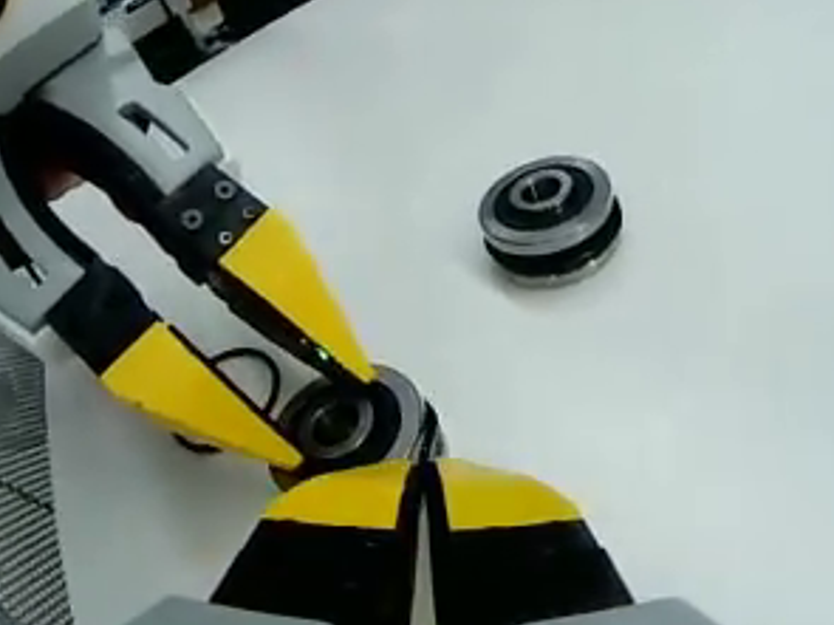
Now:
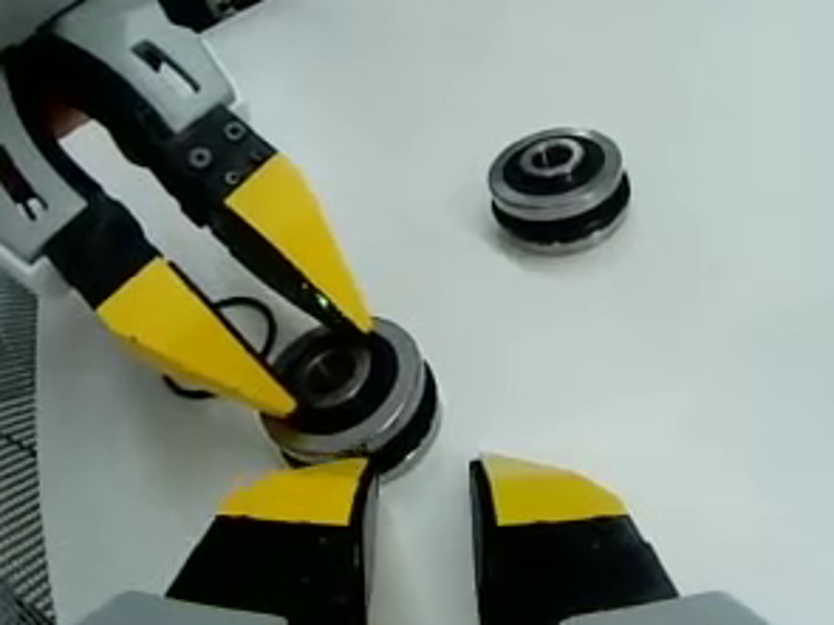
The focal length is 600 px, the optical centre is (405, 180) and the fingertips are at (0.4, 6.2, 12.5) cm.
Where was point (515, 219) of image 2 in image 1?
[509, 255]
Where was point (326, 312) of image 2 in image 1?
[327, 365]
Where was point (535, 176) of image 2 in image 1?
[526, 211]
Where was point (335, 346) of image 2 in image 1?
[337, 397]
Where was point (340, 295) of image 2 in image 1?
[340, 348]
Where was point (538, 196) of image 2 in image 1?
[530, 231]
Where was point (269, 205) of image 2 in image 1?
[264, 263]
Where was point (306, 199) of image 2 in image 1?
[300, 254]
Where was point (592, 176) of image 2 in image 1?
[583, 206]
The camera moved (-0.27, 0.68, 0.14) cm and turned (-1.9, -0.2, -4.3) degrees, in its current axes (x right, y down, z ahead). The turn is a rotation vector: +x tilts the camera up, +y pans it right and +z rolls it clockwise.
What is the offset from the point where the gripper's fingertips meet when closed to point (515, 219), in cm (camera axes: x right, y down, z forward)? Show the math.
In image 1: (509, 255)
Lens distortion: too large to triangulate
Depth by eye ≈ 17.3 cm
Right of the camera = (x − centre x) × depth ÷ focal length = (515 − 405) × 17.3 ÷ 600 = 3.2 cm
Down from the camera = (y − centre y) × depth ÷ focal length = (219 − 180) × 17.3 ÷ 600 = 1.1 cm
From the fingertips = (right, down, depth) − fingertips = (3.2, 1.1, 17.3) − (0.4, 6.2, 12.5) = (2.8, -5.1, 4.8) cm
Would the fingertips close on that exact spot? no
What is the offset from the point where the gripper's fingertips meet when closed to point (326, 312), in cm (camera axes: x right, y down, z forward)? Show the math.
In image 1: (327, 365)
Lens distortion: too large to triangulate
Depth by eye ≈ 14.1 cm
Right of the camera = (x − centre x) × depth ÷ focal length = (326 − 405) × 14.1 ÷ 600 = -1.9 cm
Down from the camera = (y − centre y) × depth ÷ focal length = (312 − 180) × 14.1 ÷ 600 = 3.1 cm
From the fingertips = (right, down, depth) − fingertips = (-1.9, 3.1, 14.1) − (0.4, 6.2, 12.5) = (-2.3, -3.1, 1.6) cm
Would the fingertips close on that exact spot? no
